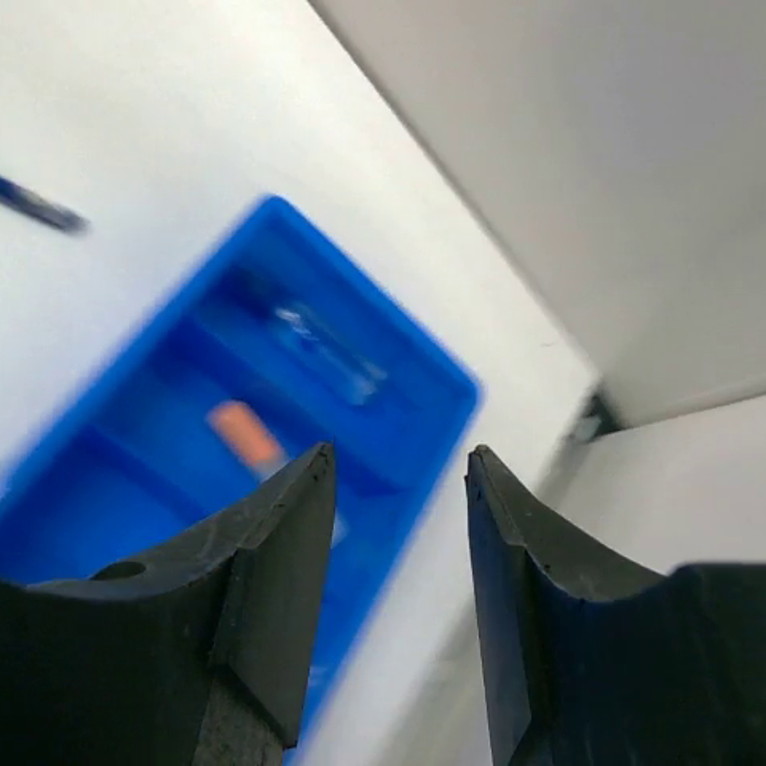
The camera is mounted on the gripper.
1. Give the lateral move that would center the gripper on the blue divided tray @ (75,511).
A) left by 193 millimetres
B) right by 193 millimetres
A)
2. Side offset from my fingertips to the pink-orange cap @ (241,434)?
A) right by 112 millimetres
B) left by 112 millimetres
B)
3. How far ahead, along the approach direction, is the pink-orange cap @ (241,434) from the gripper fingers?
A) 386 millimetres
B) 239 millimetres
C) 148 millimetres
C)
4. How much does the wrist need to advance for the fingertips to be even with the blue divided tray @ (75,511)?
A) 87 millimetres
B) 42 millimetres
A)
